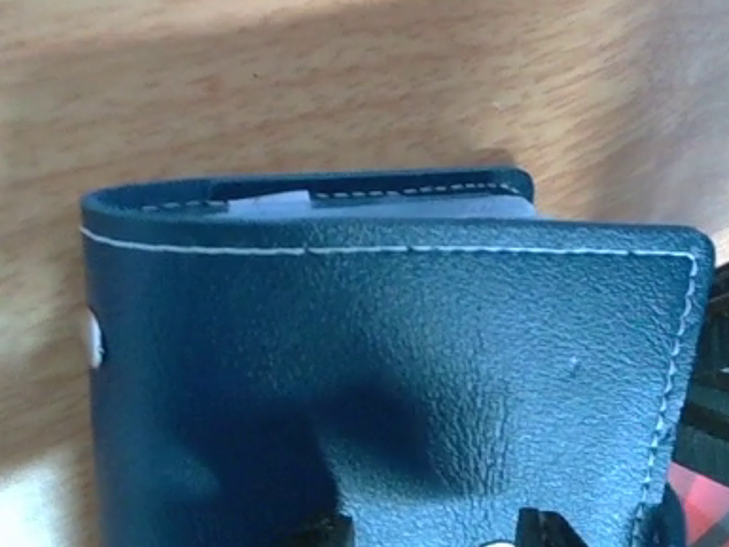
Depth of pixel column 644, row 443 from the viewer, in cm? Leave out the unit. 9.6
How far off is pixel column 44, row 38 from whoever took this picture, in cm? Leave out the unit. 8.2
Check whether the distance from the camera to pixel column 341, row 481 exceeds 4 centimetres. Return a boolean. True
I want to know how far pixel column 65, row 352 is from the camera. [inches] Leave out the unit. 3.7
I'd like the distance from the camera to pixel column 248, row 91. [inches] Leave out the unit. 3.8
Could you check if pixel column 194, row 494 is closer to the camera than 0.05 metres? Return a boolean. False
